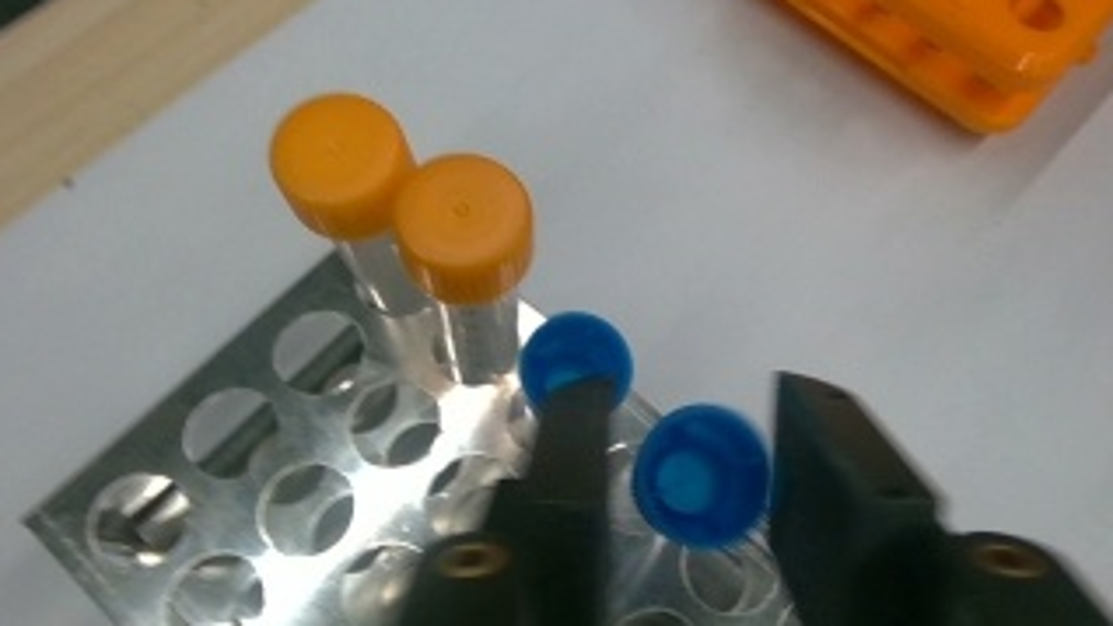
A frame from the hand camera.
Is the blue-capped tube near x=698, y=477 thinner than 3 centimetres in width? yes
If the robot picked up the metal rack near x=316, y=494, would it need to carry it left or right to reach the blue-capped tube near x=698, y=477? right
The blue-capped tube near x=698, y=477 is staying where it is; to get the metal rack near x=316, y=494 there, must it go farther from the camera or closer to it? closer
